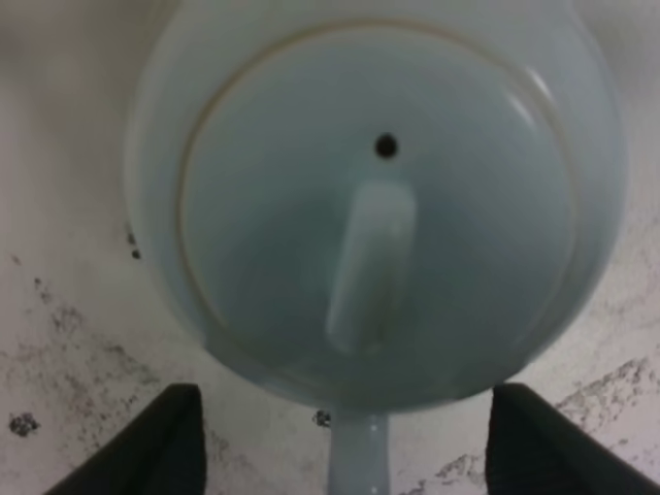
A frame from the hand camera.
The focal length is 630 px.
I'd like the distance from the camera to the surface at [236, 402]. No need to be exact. 18 cm.
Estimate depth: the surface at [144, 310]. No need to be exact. 17 cm.
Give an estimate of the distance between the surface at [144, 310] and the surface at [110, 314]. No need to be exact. 1 cm.
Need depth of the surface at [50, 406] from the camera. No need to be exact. 18 cm.
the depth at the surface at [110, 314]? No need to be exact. 17 cm.
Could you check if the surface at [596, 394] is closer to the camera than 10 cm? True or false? False.
